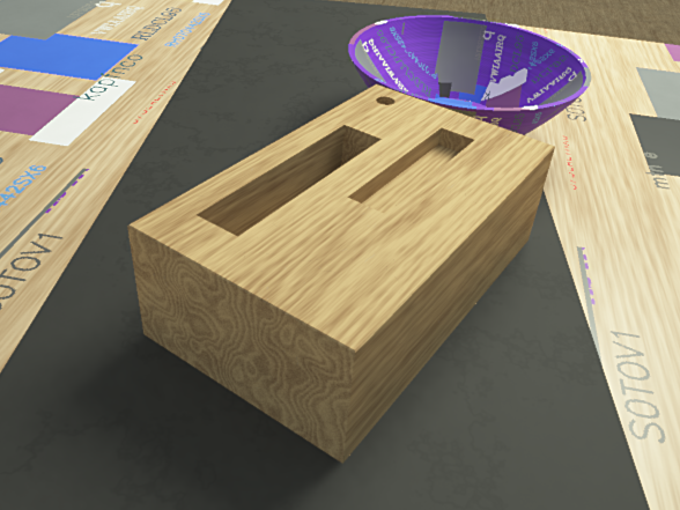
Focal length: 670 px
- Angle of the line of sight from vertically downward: 52 degrees
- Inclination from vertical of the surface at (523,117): 31 degrees
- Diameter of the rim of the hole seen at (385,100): 10 millimeters
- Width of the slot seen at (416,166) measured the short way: 18 millimeters
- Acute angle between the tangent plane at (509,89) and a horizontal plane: 49 degrees
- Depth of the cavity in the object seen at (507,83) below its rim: 43 millimeters
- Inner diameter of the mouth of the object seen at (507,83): 137 millimeters
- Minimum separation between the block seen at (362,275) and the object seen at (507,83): 8 millimeters
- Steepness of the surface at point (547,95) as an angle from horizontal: 51 degrees
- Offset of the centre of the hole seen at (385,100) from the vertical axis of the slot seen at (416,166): 63 millimeters
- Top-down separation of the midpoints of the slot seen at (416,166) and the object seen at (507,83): 145 millimeters
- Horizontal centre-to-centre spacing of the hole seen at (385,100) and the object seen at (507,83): 93 millimeters
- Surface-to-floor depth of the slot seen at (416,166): 9 millimeters
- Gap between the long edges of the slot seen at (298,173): 21 millimeters
